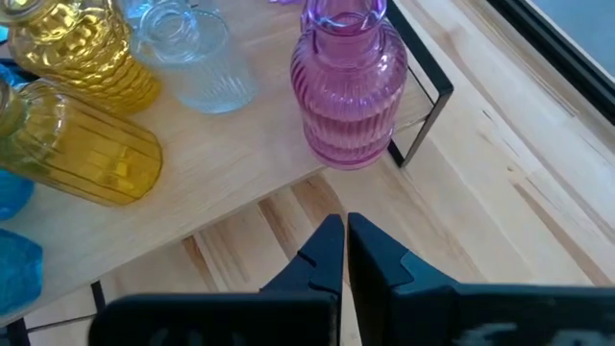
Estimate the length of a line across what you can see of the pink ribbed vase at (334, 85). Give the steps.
Physical size: about 5.9 cm
Edges: (292, 85), (405, 85)
Size in pixels = 405 - 292 = 113 px
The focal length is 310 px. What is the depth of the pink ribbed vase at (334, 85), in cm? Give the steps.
Depth = focal length * physical size / size in pixels = 310 * 5.9 / 113 = 16.2 cm
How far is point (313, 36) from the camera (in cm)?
13.9
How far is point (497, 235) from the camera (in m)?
0.347
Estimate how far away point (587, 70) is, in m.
0.372
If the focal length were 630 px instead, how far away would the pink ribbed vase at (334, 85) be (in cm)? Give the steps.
Depth = focal length * physical size / size in pixels = 630 * 5.9 / 113 = 32.9 cm
